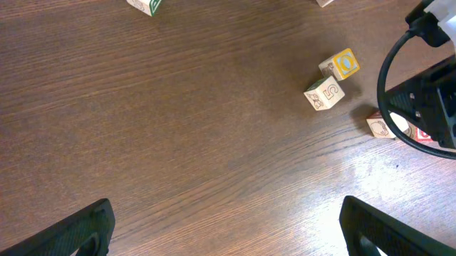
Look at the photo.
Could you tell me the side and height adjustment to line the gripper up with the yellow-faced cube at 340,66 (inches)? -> 5.5 inches to the right, 0.6 inches up
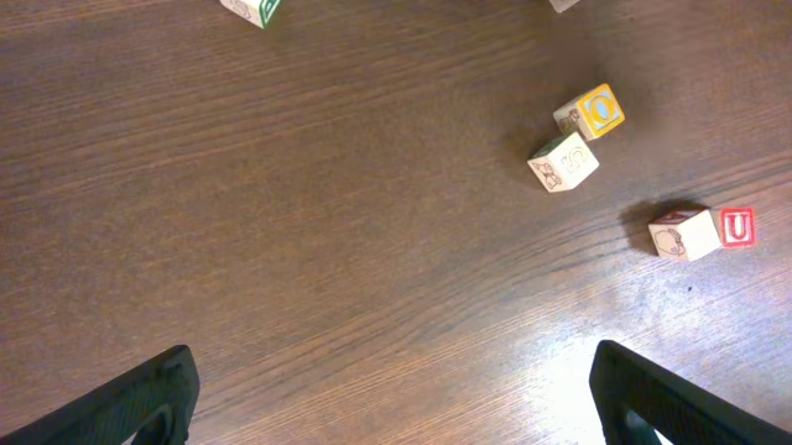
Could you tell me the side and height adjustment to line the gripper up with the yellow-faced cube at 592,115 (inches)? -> 5.5 inches to the right, 0.6 inches up
